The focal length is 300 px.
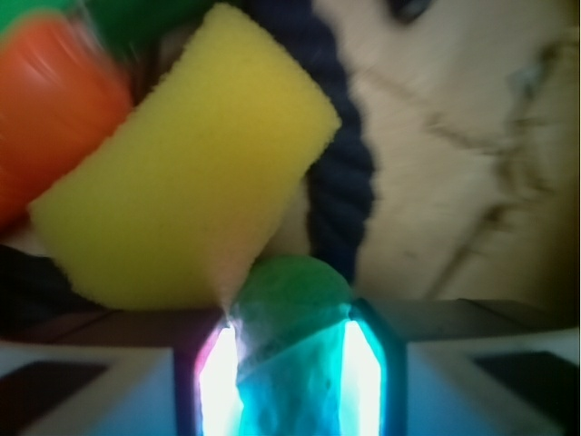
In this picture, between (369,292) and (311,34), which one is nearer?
(311,34)

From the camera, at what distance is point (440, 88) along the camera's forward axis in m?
0.081

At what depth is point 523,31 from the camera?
0.077 m

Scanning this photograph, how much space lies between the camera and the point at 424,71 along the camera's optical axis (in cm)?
8.0

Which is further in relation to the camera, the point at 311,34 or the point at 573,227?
the point at 573,227

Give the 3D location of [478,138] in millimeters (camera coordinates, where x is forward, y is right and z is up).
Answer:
(84, 59, 25)

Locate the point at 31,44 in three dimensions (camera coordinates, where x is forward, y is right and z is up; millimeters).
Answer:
(47, -43, 31)

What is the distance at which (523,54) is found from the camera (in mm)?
78

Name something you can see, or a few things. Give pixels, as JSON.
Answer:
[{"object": "green ball", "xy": [295, 282]}]

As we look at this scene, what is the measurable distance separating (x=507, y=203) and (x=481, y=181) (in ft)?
0.037

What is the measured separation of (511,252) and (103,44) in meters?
0.122

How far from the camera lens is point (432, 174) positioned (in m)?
0.087

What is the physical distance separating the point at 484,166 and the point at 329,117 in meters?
0.051

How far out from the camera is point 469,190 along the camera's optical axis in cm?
8.8

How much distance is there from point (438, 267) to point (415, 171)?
1.24 inches

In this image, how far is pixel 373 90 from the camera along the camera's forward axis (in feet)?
0.266

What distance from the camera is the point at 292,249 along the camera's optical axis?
9.0 centimetres
